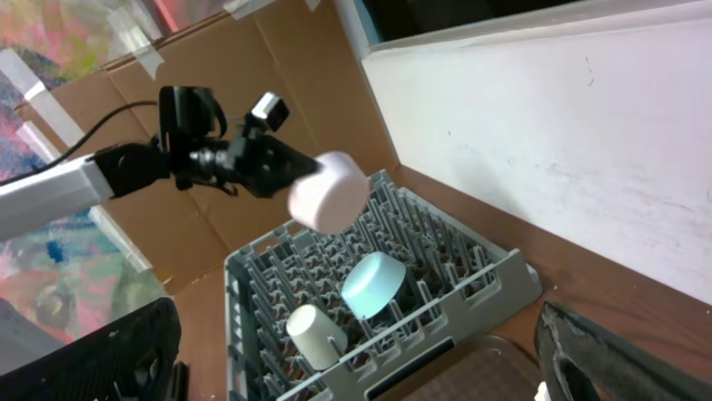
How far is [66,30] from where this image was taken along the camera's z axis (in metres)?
0.81

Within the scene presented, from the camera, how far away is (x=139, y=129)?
0.91 m

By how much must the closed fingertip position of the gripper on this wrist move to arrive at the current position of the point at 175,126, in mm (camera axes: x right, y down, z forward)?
(-223, -126, 358)

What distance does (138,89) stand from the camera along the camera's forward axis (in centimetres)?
88.4

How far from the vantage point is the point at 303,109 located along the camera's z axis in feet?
3.36

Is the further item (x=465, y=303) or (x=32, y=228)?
(x=465, y=303)

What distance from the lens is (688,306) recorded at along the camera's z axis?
459 mm

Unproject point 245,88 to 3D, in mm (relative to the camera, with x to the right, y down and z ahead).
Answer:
(-286, -294, 960)

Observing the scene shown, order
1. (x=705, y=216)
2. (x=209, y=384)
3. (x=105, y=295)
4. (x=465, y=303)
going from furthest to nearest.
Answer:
1. (x=105, y=295)
2. (x=209, y=384)
3. (x=465, y=303)
4. (x=705, y=216)

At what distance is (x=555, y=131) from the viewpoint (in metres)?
0.54

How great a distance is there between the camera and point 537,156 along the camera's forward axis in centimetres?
59.7

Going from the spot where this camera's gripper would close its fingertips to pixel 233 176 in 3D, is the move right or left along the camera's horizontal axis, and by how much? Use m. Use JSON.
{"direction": "left", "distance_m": 0.147}

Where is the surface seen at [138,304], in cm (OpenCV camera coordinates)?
(-62.1, 30.6, 103.8)

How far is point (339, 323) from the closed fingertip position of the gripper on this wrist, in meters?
0.60

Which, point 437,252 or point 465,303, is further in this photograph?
point 437,252

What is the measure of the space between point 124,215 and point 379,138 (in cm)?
75.2

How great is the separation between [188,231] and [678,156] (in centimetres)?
104.5

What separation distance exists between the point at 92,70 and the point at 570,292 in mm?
1091

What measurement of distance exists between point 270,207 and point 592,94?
2.780 ft

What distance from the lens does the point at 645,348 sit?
438 millimetres

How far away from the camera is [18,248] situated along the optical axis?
899 millimetres

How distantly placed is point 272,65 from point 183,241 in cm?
55.2

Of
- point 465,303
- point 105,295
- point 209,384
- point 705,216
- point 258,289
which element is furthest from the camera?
point 105,295

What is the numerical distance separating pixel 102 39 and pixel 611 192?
106.9 cm

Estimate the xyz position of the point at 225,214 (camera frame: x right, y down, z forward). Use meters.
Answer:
(-0.368, 0.044, 1.041)

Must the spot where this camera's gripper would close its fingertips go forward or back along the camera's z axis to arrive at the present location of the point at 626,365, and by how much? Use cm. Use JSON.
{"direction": "back", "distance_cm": 3.0}

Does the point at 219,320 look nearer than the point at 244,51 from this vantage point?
Yes
